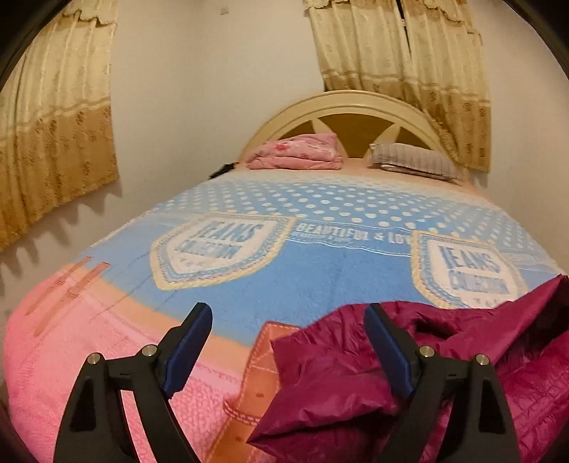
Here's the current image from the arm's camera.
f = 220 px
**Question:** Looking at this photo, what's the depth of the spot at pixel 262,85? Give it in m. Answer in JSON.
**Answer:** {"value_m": 1.4}

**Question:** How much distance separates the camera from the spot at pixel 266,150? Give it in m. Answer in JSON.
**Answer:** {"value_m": 1.2}

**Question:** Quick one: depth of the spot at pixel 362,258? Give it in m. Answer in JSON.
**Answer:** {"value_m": 0.4}

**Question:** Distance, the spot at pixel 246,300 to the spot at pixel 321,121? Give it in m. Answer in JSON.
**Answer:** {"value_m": 1.5}

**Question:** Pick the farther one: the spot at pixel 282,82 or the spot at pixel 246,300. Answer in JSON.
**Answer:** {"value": "spot at pixel 282,82"}

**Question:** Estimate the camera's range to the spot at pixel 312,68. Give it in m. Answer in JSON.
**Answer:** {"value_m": 1.2}

